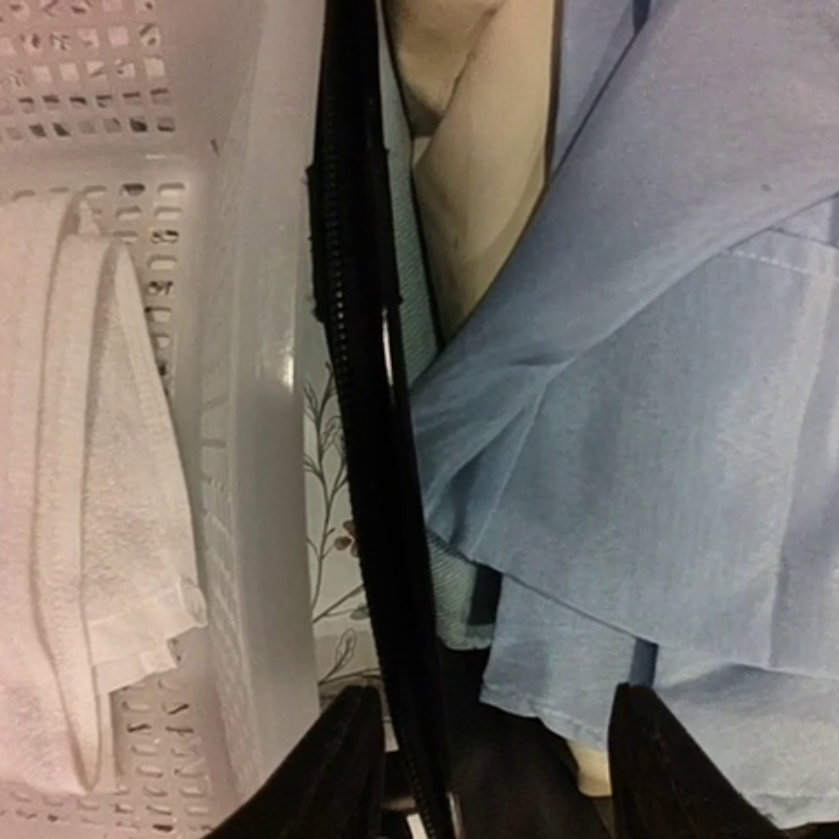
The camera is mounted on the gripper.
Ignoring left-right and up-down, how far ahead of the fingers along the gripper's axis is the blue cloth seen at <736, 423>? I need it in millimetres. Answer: 45 millimetres along the approach axis.
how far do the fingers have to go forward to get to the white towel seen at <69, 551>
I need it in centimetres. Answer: 5.2 centimetres.
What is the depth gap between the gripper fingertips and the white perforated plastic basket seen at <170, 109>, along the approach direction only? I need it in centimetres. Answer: Approx. 12.7 centimetres.
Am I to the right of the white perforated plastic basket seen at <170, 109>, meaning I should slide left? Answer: yes
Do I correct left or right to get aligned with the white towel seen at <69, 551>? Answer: Easy: left.
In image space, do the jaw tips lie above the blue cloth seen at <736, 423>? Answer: No.
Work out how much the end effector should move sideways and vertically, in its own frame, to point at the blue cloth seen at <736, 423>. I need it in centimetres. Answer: Move 5.1 centimetres right and 3.3 centimetres up.
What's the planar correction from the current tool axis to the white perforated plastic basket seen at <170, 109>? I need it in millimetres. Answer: Go 110 millimetres left and 109 millimetres up.
